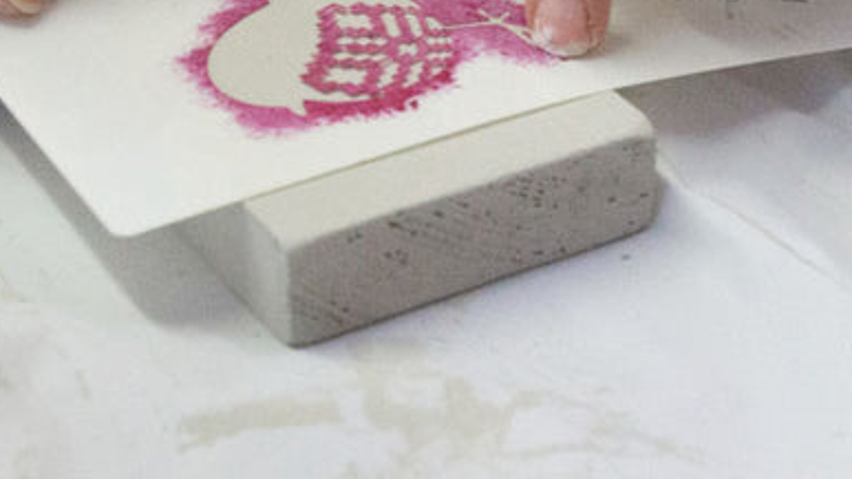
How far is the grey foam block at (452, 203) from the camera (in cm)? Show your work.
Endpoints: (227, 284), (656, 152)
True size: about 7.7 cm
Apparent size = sqrt((656 - 227)^2 + (284 - 152)^2) = 449 px
Focal length: about 2940 px
Distance from the camera = focal length * true size / apparent size = 2940 * 7.7 / 449 = 50.4 cm
